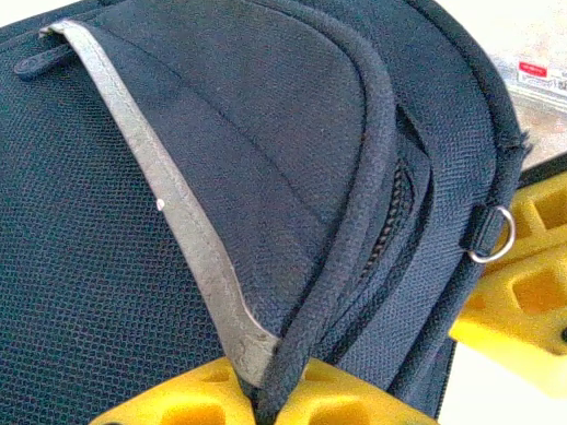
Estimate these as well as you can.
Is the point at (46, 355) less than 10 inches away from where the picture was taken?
yes

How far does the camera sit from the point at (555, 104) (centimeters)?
37.0 centimeters

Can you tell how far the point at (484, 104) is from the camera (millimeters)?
117 millimeters

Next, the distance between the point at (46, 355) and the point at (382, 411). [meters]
0.107 meters

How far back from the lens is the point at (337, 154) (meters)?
0.099 meters

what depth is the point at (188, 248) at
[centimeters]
10.0 centimeters

